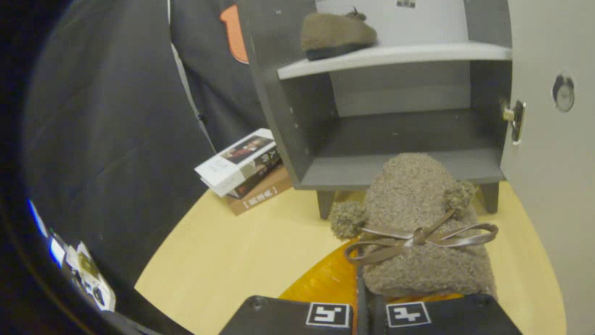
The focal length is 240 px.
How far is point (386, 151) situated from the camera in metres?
0.39

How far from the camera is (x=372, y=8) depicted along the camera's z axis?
391mm

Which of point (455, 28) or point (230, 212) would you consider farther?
point (230, 212)

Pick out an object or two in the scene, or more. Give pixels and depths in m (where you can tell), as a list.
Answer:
- pale yellow wooden floor (221, 253): 0.465 m
- satin ribbon bow (418, 240)
- black cloth wall (112, 101)
- pale back panel (272, 28): 0.303 m

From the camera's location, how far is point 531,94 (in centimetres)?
14.4

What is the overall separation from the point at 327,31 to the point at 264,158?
0.36 meters

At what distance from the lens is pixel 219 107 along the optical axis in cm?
81.5

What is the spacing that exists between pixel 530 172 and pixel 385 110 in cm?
39.2

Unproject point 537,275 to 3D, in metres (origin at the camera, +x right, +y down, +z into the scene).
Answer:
(0.316, 0.196, 0.170)

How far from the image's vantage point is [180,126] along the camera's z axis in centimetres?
86.2

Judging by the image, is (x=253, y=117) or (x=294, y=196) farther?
(x=253, y=117)

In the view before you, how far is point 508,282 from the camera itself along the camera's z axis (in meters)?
0.19

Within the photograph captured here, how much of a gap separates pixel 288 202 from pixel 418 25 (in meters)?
0.55

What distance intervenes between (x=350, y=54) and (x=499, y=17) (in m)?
0.25

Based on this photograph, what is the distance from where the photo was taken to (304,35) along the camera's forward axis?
284 mm

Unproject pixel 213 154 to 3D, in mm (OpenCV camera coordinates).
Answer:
(-369, -58, 987)

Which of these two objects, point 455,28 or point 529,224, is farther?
point 455,28

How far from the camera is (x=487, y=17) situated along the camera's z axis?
22.4 centimetres
